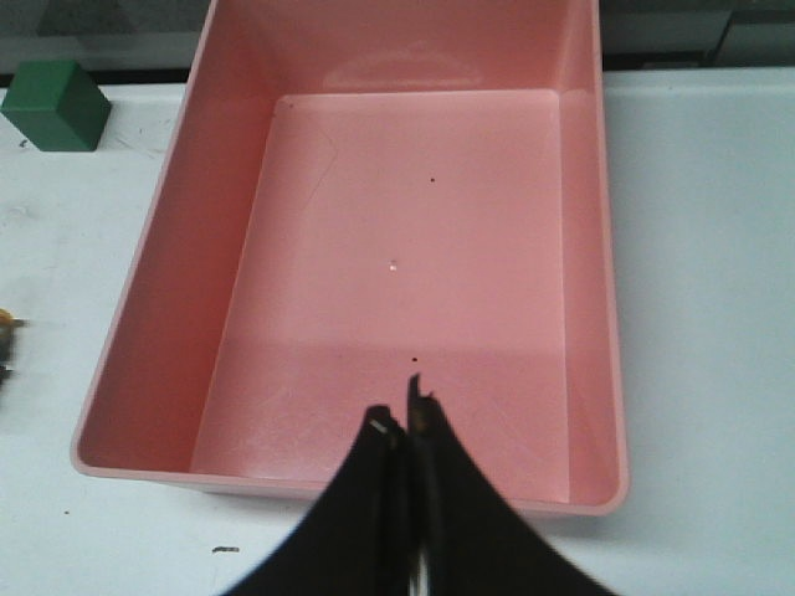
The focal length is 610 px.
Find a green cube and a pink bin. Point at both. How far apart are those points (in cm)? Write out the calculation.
Green cube: pixel (54, 102), depth ≈ 45.1 cm
Pink bin: pixel (379, 211), depth ≈ 42.7 cm
Gap in the image plane ≈ 25.2 cm
Depth gap = 45.1 - 42.7 = 2.4 cm
Distance = √(gap in the image plane² + depth gap²) = √(25.2² + 2.4²) = 25.3 cm
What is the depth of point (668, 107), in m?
0.441
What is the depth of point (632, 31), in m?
0.440
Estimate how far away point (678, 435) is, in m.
0.343
